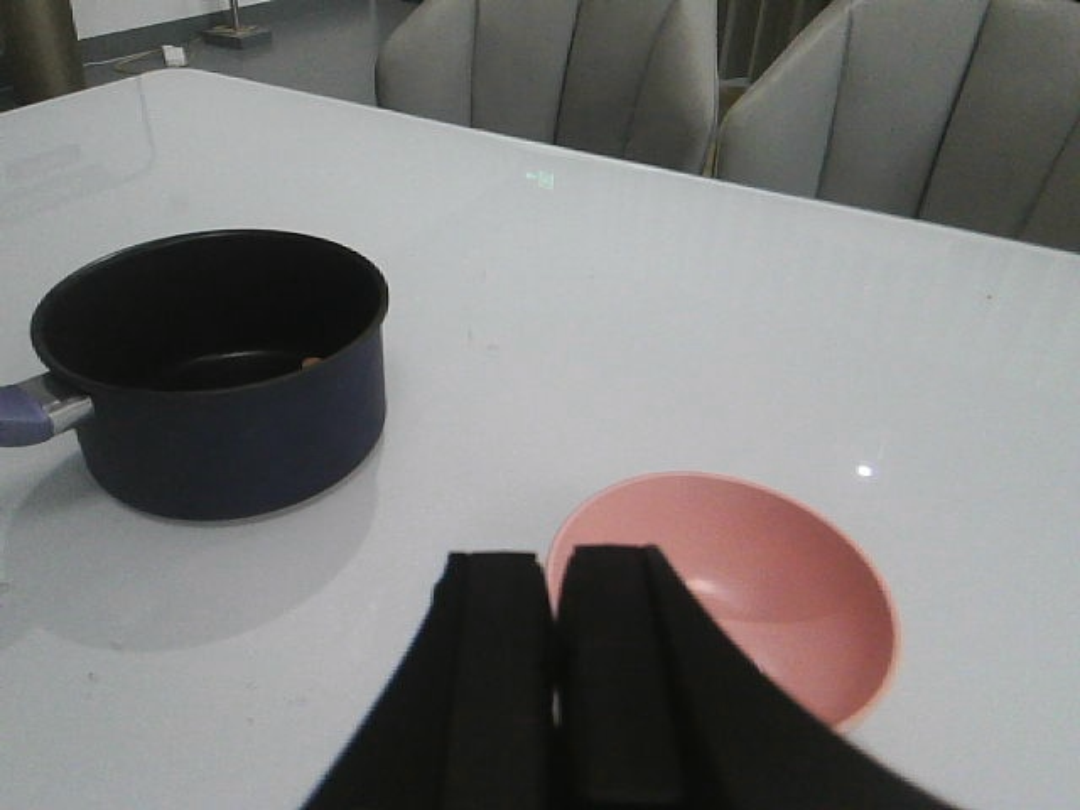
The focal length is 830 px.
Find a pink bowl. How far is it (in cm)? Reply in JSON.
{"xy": [778, 577], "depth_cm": 37.0}
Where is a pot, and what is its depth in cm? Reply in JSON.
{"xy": [211, 358], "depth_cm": 52.4}
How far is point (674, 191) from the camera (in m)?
0.825
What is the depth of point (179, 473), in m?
0.392
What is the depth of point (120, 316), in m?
0.468
